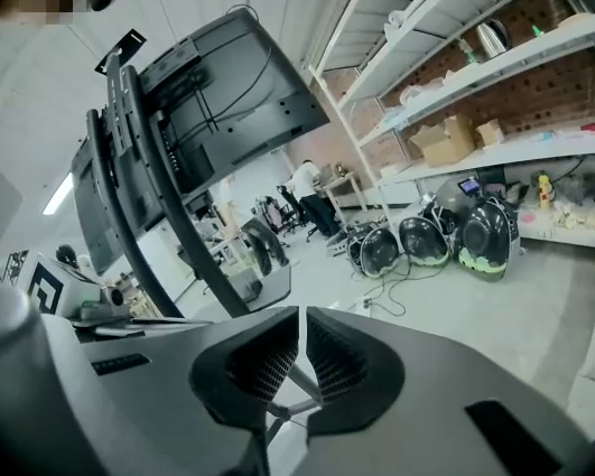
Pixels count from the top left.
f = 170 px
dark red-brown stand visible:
NO.
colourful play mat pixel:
Not in frame.
